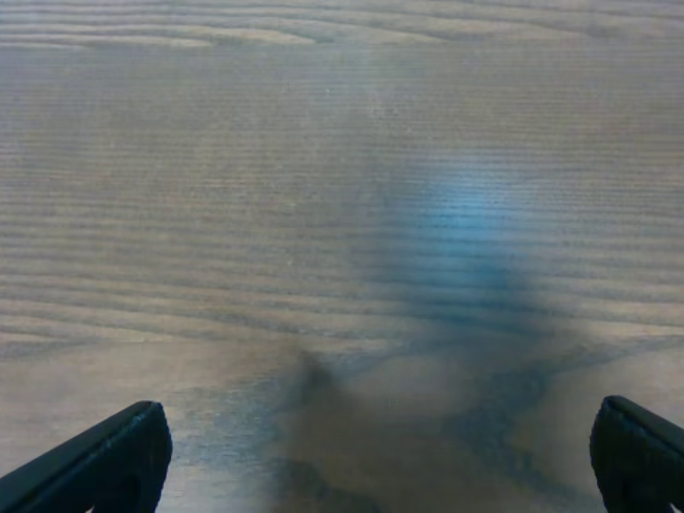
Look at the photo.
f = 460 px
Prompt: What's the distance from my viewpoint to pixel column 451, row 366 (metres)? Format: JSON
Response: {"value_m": 0.175}

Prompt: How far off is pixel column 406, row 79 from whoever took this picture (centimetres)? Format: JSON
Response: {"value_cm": 25.1}

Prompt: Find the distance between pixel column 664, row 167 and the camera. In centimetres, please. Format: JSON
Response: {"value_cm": 21.0}

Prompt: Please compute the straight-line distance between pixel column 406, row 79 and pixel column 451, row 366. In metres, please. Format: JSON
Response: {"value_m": 0.159}

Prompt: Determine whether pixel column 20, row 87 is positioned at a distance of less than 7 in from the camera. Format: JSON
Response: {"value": false}

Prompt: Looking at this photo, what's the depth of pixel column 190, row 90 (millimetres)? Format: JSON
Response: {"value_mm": 258}

